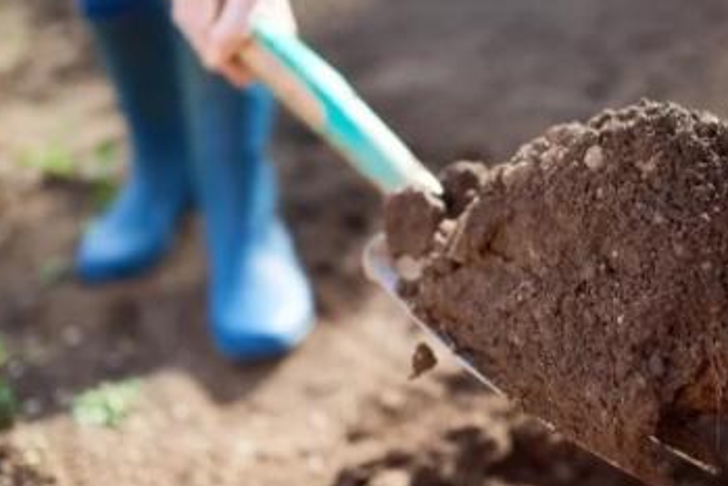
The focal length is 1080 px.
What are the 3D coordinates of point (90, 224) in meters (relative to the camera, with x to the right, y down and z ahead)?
(-0.73, -0.05, 2.95)

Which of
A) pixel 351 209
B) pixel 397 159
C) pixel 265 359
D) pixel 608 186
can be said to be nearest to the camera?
pixel 608 186

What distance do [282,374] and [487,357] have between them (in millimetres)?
875

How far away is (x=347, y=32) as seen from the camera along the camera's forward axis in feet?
11.9

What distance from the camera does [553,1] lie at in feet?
11.6

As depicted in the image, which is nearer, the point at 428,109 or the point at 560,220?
the point at 560,220

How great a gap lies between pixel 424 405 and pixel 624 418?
80cm

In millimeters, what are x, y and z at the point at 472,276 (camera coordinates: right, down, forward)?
(159, 49, 1577)

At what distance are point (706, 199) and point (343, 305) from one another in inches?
50.7

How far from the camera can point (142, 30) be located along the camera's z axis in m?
2.60

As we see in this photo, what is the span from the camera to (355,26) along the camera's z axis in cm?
367

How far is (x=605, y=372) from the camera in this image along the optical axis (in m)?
1.39

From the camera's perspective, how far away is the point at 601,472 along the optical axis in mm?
1892

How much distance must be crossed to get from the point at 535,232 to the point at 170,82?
149 cm

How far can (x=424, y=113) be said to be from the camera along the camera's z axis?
306 centimetres

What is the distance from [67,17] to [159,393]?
218 cm

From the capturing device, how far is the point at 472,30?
349cm

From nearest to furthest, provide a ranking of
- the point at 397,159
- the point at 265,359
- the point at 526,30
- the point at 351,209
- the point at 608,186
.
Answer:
the point at 608,186 < the point at 397,159 < the point at 265,359 < the point at 351,209 < the point at 526,30

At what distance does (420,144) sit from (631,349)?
163cm

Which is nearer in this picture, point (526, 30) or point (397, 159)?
point (397, 159)

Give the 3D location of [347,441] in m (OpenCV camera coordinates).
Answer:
(-0.03, 0.39, 2.12)

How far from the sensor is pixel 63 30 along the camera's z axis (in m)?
3.94

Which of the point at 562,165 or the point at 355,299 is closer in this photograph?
the point at 562,165
